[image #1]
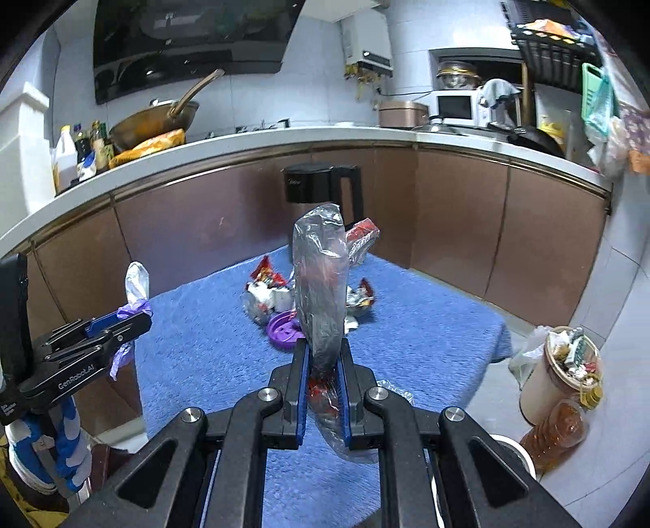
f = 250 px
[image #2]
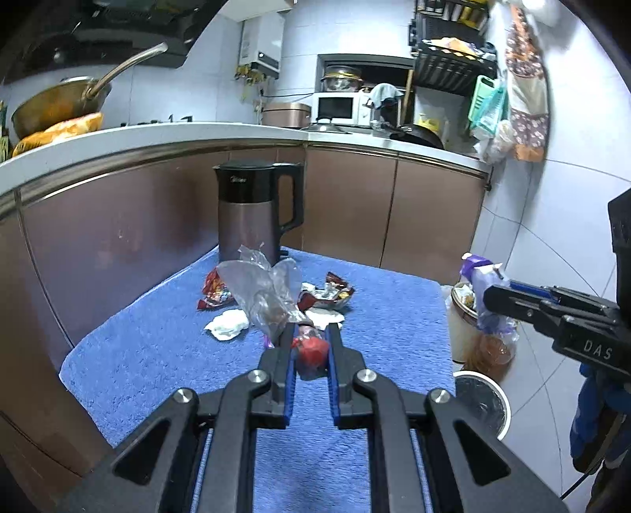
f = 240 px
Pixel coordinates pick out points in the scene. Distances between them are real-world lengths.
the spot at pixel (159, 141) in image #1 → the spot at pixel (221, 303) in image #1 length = 46.1 centimeters
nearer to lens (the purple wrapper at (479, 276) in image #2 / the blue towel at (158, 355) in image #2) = the purple wrapper
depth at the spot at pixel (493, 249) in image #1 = 88.3 centimeters
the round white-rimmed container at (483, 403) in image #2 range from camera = 47.7 centimeters
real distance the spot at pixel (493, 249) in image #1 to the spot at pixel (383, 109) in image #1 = 103.9 centimeters
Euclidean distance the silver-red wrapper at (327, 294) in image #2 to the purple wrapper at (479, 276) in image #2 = 33.7 centimeters
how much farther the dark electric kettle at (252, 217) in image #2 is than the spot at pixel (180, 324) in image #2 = 12.2 centimeters
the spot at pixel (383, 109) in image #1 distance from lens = 122.7 centimeters
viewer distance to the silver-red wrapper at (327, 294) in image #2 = 46.9 centimeters
